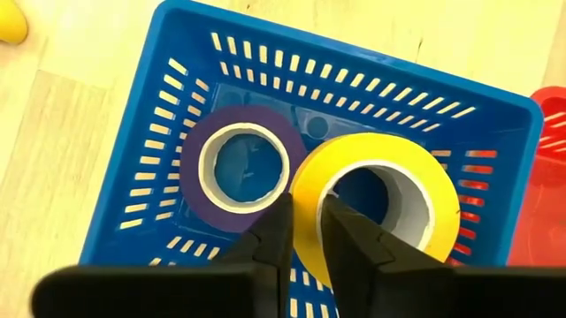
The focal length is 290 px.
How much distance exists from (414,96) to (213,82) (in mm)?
100

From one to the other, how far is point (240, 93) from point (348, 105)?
6.0cm

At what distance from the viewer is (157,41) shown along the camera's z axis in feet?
0.344

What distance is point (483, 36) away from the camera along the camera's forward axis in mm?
167

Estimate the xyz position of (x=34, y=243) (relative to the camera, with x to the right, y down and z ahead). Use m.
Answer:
(-0.137, 0.047, 0.159)

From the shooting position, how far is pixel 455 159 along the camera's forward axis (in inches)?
5.49

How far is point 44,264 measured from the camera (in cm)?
15.9

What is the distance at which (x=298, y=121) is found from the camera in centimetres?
16.1

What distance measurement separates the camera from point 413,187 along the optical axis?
0.111m

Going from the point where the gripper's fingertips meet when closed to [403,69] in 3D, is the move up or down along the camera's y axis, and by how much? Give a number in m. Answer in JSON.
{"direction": "up", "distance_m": 0.053}

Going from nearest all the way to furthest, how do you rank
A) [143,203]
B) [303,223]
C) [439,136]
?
[303,223], [143,203], [439,136]

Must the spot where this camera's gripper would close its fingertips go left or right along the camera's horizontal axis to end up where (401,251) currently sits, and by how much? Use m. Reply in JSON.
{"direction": "right", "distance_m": 0.017}

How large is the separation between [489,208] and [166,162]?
14.1 cm

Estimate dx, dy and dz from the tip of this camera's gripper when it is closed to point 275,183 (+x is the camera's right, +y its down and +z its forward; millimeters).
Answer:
(-14, -5, 51)

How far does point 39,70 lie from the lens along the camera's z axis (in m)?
0.160

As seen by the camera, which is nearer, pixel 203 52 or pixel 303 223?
pixel 303 223

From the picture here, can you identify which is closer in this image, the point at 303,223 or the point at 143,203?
the point at 303,223

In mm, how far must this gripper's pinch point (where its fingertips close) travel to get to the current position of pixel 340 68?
58

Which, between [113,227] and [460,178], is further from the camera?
[460,178]

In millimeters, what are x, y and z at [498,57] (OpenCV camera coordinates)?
(127, -60, 167)

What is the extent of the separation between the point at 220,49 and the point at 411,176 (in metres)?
0.098

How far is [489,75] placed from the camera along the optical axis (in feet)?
0.546

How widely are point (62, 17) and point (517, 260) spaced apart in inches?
11.60

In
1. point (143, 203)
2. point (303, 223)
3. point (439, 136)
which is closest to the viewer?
point (303, 223)

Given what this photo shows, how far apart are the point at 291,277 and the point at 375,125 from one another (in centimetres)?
9.3

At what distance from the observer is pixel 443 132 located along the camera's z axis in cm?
14.4

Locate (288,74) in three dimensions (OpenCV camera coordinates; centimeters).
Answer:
(0.4, -4.0, 13.4)
